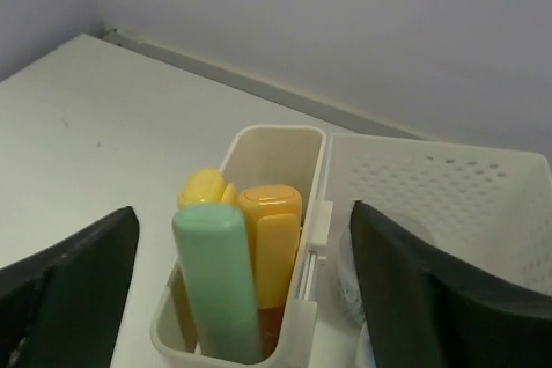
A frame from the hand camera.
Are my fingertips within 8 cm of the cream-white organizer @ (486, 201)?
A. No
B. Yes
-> A
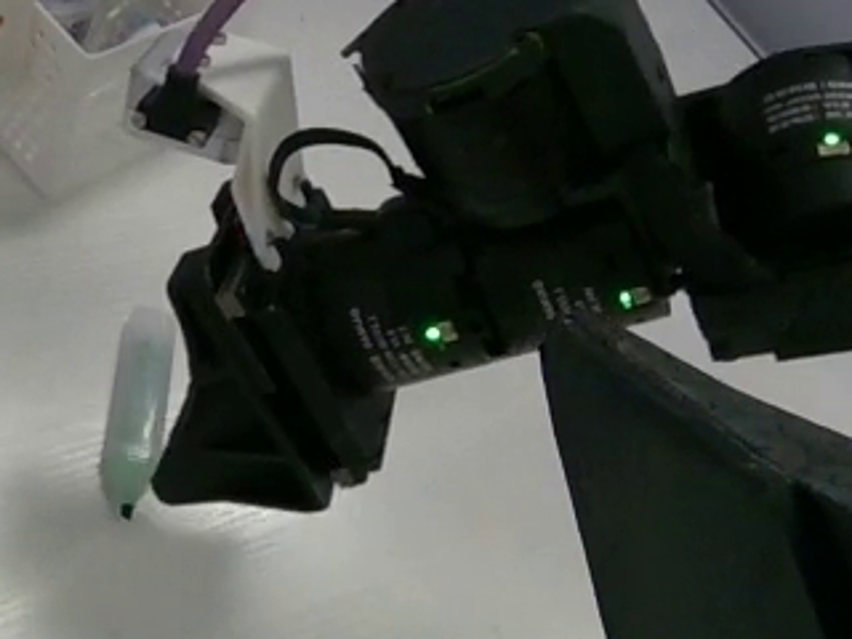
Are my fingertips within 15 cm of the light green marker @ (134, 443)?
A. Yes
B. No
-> B
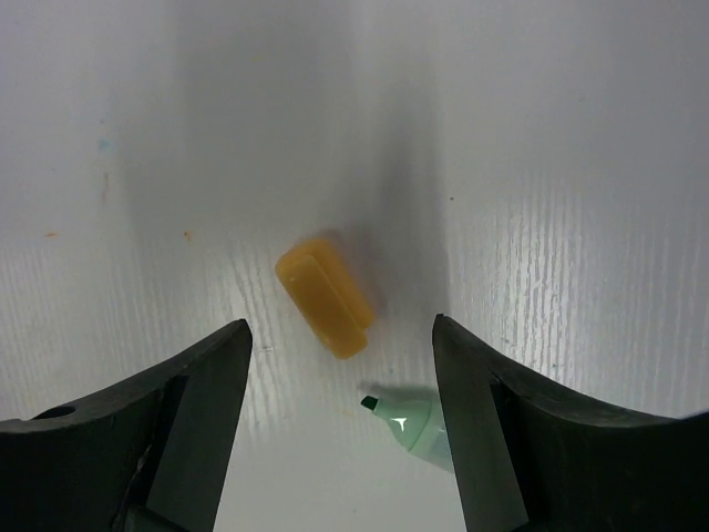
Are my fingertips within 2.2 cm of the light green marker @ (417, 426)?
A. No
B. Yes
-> A
